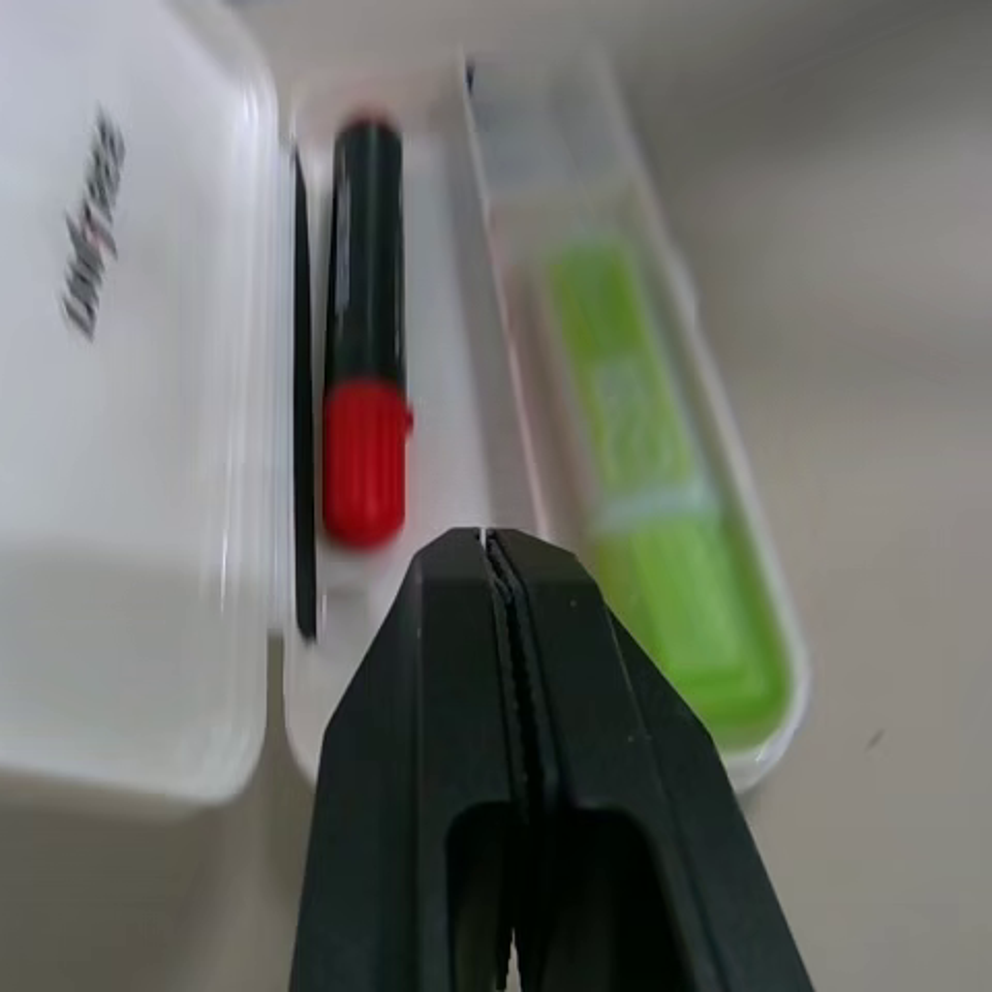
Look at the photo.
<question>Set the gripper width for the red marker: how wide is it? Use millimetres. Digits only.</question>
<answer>16</answer>
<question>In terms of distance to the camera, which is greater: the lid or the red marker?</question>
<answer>red marker</answer>
